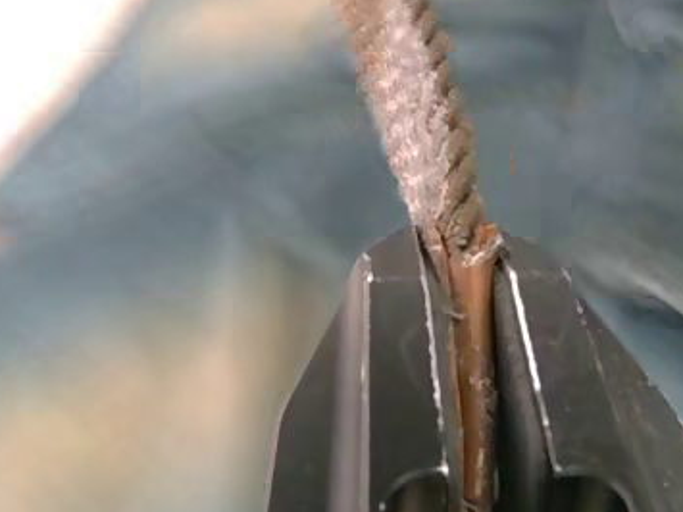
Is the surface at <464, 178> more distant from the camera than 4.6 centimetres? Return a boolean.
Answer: True
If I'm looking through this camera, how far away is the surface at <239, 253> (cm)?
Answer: It's roughly 25.8 centimetres from the lens.
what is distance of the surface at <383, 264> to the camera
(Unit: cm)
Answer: About 8.0 centimetres.
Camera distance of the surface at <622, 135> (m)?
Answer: Its depth is about 0.216 metres.
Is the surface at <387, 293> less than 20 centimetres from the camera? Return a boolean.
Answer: True
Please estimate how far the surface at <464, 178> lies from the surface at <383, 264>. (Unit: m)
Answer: Just about 0.016 metres.
